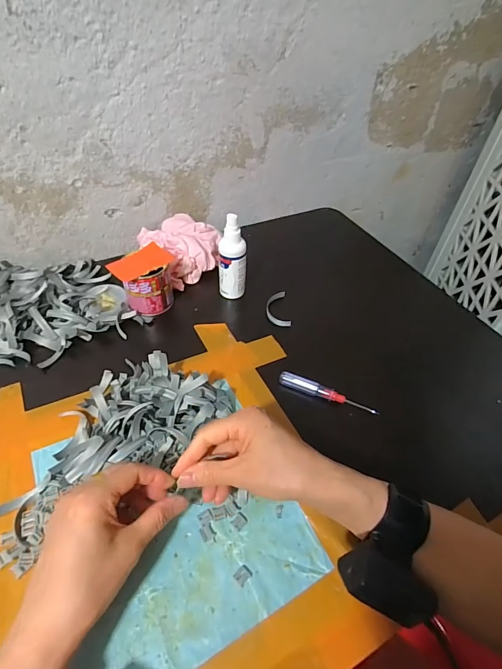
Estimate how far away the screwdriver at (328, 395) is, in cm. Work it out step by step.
Edge pixels: (279, 376), (378, 413)
Physical span parallel to the image plane ~ 12.8 cm
Span in the image = sqrt((378 - 279)**2 + (413 - 376)**2) = 106 px
Focal length ~ 360 px
Depth = focal length * physical span / span in the image = 360 * 12.8 / 106 = 43.5 cm
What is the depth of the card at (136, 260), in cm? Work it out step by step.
Edge pixels: (114, 276), (167, 250)
Physical span parallel to the image plane ~ 8.0 cm
Span in the image = sqrt((167 - 114)**2 + (276 - 250)**2) = 59 px
Depth = focal length * physical span / span in the image = 360 * 8.0 / 59 = 48.8 cm
